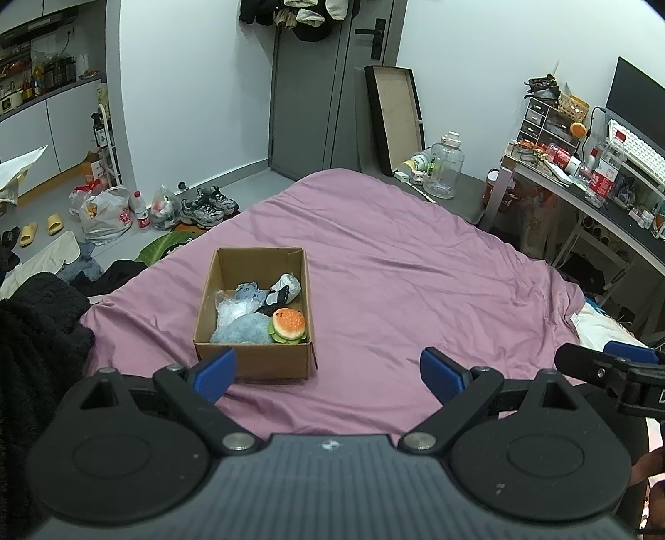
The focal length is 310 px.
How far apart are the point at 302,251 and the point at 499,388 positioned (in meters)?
0.44

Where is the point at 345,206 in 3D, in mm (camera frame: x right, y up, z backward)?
(42, 182, -786)

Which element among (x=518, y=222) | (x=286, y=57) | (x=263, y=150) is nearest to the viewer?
(x=518, y=222)

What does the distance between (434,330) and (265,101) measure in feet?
5.51

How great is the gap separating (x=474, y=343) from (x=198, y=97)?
156.1 centimetres

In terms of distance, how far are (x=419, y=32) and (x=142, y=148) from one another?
4.415ft

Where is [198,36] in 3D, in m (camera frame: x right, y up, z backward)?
(-0.618, 1.138, -1.034)

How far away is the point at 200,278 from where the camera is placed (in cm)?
56.0

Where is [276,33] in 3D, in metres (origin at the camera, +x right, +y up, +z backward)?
(-0.298, 1.385, -1.339)

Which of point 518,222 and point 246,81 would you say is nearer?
point 518,222

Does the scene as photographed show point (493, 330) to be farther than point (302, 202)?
No

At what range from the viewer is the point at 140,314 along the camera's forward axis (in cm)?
48.4

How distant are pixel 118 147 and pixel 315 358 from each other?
1.49 metres

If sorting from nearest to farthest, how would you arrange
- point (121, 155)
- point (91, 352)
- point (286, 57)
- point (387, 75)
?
1. point (91, 352)
2. point (387, 75)
3. point (121, 155)
4. point (286, 57)

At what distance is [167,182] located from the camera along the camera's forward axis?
139.1cm

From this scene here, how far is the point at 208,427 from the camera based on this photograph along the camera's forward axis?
0.06 meters

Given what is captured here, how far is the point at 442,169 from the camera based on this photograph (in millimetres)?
928

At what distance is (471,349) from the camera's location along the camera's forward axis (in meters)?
0.49

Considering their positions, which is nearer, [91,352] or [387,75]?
[91,352]

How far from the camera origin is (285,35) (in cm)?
131.8

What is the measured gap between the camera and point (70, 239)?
1196 mm

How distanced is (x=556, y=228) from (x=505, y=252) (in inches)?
17.09

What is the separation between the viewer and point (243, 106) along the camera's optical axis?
1.51 metres
